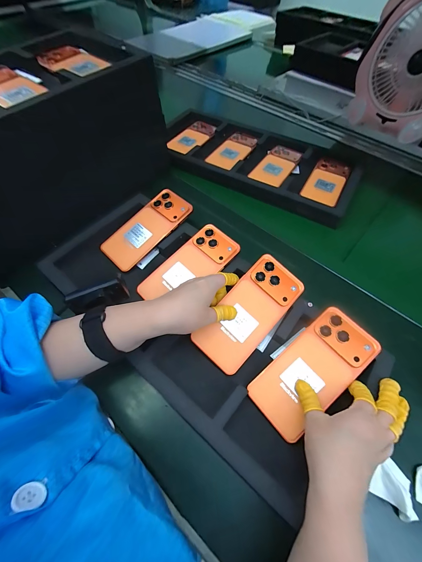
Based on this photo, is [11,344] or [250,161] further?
[250,161]

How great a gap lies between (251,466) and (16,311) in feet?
0.94

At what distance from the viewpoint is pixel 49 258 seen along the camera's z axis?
0.37m

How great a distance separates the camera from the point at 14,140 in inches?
12.56

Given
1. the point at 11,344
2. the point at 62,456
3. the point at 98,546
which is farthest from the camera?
the point at 11,344

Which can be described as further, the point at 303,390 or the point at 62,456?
the point at 303,390

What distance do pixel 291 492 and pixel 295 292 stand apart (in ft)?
0.72

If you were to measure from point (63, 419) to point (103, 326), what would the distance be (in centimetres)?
9.3

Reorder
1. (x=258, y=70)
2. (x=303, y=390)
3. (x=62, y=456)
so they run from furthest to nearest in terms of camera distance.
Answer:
(x=258, y=70), (x=303, y=390), (x=62, y=456)

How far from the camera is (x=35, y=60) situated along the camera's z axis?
37.7cm

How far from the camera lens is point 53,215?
1.339ft

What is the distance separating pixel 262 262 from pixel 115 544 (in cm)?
30.2

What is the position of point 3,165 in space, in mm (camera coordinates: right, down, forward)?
(-301, -168, 337)

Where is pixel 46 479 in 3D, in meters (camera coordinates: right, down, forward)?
(-0.124, 0.150, 0.175)

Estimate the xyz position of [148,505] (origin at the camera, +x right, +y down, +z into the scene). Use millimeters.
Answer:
(-49, 177, 183)

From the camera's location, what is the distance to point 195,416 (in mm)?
265

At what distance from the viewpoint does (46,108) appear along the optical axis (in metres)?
0.31

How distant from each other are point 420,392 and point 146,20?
6.407ft

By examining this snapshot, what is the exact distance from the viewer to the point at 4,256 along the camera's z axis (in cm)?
39.0

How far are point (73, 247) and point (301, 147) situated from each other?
55.8cm

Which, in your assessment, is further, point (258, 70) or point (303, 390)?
point (258, 70)

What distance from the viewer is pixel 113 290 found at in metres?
0.28

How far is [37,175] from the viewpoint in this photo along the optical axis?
0.36m
